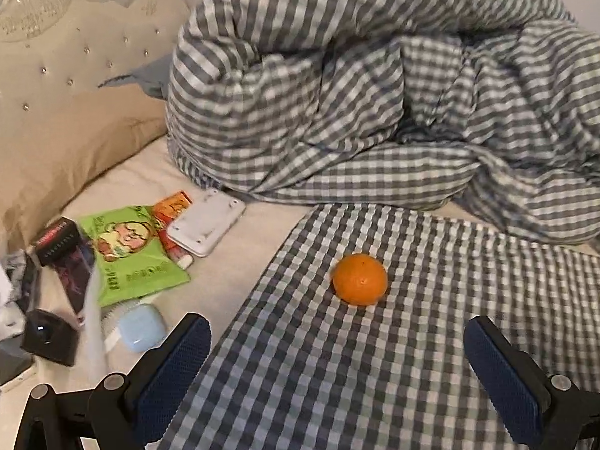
Input: From this vantage point, how far off is the green snack packet? I need it in inches.
Output: approximately 10.9 inches
Input: Quick check: width of the orange? I need it in inches.
Output: approximately 2.2 inches
Input: Need depth of the phone at [210, 217] from the camera. I need it in inches.
Output: approximately 14.8 inches
Input: depth from camera for the orange
I need it in inches.
Output: approximately 11.8 inches
